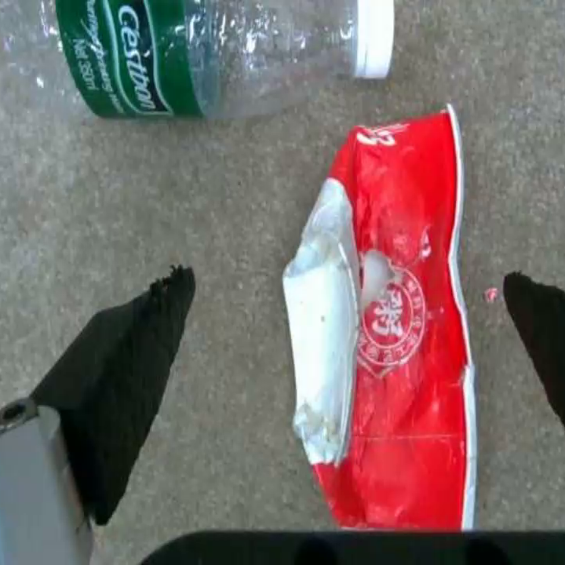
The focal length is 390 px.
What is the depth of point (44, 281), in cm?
22.4
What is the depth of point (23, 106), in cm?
22.6
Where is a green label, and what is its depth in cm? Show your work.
Pixel: (124, 45)
Edge pixels: (67, 59), (187, 56)
Size in pixels = sqrt((187 - 67)^2 + (59 - 56)^2) = 120 px
True size ≈ 5.2 cm
Distance = focal length * true size / size in pixels = 390 * 5.2 / 120 = 16.9 cm
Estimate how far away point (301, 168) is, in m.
0.218
